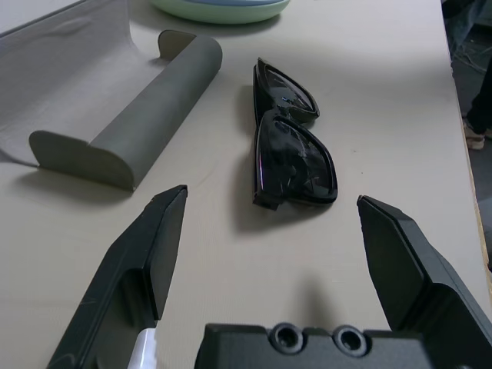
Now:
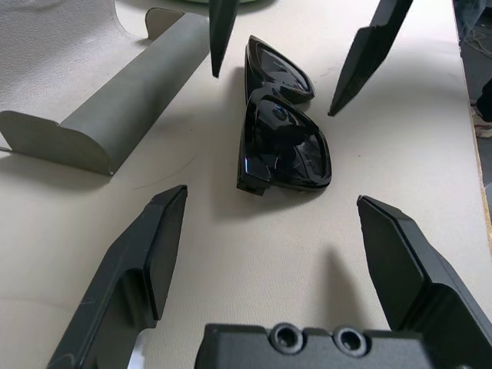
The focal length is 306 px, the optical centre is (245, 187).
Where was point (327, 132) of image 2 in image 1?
[332, 150]
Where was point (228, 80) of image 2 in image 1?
[237, 98]
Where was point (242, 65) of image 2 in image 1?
[250, 84]
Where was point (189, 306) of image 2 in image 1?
[211, 313]
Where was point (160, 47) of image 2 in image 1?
[176, 68]
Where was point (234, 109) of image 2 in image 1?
[244, 127]
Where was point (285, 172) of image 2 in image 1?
[296, 189]
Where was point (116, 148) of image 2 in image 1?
[139, 165]
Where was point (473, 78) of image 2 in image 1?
[464, 91]
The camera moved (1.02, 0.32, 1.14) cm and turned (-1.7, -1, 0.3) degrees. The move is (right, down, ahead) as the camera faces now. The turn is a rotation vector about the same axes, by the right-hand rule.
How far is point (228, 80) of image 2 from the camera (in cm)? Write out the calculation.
Same point in image 1: (237, 98)
Lens distortion: small
Corrected for the turn = (237, 98) rotated by (1.7, 1, -0.3) degrees = (242, 88)
Parallax in x = 242 - 228 = 14 px
Pixels from centre = 242 - 245 = -3 px
Depth = (focal length × move right - pixels from centre × move ahead) / parallax = (306 × 1.02 - (-3) × 1.14) / 14 = (312.12 - (-3.42)) / 14 = 315.54 / 14 = 22.5 cm
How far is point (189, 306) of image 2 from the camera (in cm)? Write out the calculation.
Same point in image 1: (211, 313)
Lens distortion: small
Corrected for the turn = (211, 313) rotated by (1.7, 1, -0.3) degrees = (217, 302)
Parallax in x = 217 - 189 = 28 px
Pixels from centre = 217 - 245 = -28 px
Depth = (focal length × move right - pixels from centre × move ahead) / parallax = (306 × 1.02 - (-28) × 1.14) / 28 = (312.12 - (-31.92)) / 28 = 344.04 / 28 = 12.3 cm
